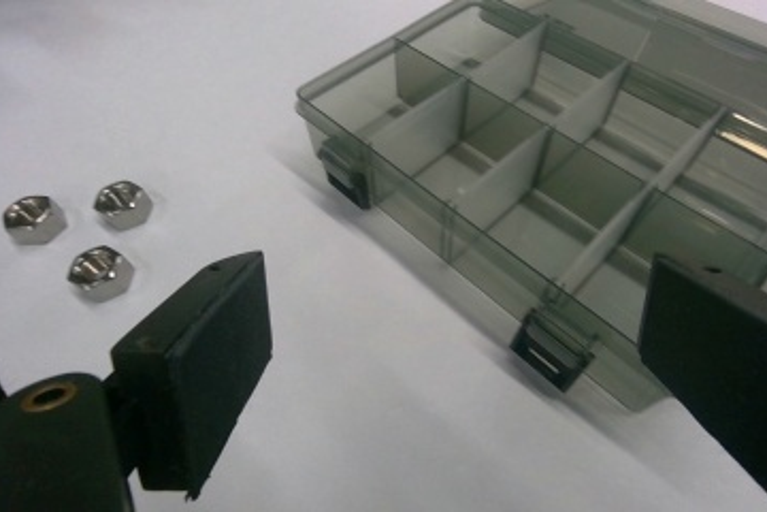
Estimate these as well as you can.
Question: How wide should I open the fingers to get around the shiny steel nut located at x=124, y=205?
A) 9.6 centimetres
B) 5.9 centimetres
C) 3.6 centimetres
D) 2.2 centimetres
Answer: D

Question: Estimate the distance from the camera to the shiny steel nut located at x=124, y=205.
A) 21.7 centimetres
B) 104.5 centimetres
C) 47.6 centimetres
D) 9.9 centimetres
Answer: A

